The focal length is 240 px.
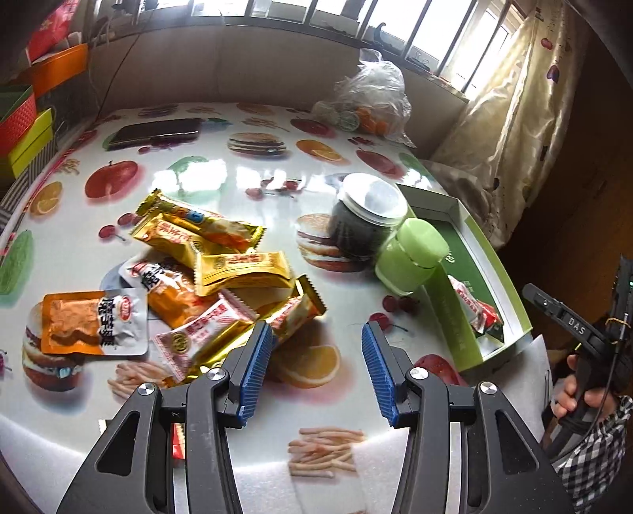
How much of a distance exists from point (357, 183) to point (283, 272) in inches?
4.43

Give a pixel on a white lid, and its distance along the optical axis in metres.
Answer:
(368, 213), 0.208 metres

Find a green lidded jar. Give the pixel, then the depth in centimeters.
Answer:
(411, 257), 20.0 centimeters

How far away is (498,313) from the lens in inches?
10.41

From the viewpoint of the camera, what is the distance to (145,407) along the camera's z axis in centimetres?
5.4

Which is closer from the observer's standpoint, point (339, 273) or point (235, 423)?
point (235, 423)

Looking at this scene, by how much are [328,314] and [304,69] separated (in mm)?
567

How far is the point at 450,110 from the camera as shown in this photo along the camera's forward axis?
0.59 m

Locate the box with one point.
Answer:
(486,269)

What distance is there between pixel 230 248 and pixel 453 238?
1.031 feet

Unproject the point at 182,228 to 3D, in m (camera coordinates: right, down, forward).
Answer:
(-0.115, -0.032, 0.188)

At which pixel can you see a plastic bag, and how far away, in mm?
(372,99), 415 mm

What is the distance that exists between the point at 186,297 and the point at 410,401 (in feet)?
0.53

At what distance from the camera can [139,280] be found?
0.16 metres

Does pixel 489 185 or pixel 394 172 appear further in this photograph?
pixel 489 185

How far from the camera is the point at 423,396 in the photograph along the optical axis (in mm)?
65

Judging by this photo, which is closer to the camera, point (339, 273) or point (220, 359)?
point (220, 359)

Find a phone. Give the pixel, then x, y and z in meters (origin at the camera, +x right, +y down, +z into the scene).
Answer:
(154, 132), at (-0.260, -0.216, 0.286)

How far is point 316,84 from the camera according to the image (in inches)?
18.94

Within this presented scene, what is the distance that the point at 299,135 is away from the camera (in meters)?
0.40

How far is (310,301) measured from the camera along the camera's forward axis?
18.5 cm

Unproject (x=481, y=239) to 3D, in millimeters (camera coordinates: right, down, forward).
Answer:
(257, -40, 309)
